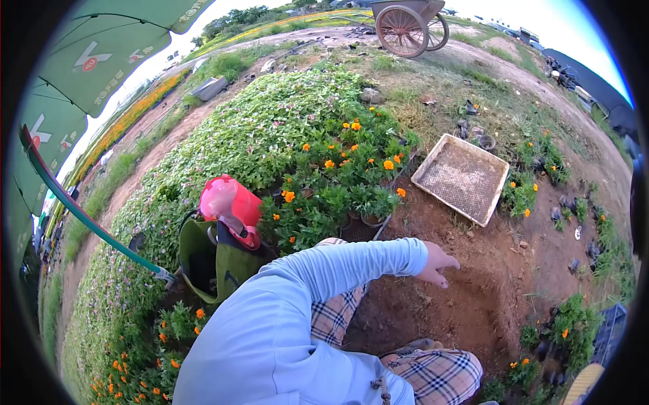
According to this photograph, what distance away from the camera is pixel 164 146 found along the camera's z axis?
201.3 cm

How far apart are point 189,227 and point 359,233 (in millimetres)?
746

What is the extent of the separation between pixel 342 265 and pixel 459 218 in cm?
76.2

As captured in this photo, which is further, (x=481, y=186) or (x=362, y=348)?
(x=481, y=186)

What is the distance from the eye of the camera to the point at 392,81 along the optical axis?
1448mm

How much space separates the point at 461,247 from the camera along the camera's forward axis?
689 mm

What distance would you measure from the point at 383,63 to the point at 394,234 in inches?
66.11

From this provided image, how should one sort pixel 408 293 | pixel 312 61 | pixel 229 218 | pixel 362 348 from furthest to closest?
pixel 312 61 > pixel 229 218 > pixel 408 293 > pixel 362 348

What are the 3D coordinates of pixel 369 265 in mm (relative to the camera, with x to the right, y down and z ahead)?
(64, 90, 313)

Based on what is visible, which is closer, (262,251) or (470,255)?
(470,255)

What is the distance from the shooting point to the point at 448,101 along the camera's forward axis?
123.4 cm

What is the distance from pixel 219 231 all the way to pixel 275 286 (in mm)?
602

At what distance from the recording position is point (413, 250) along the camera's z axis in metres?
0.31

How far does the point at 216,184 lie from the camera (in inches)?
33.33

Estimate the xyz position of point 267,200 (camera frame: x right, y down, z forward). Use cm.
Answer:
(-24.7, -3.2, 82.2)

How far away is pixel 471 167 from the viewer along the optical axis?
904 millimetres

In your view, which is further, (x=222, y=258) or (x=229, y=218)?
(x=229, y=218)

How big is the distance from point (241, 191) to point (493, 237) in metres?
1.13

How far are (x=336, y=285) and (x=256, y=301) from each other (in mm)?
145

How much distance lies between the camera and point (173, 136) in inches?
77.09

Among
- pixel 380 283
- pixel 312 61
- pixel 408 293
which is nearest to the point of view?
pixel 408 293

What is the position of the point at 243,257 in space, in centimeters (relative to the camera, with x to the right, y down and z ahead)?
(-33.5, 19.4, 75.7)

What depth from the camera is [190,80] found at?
165.96 inches
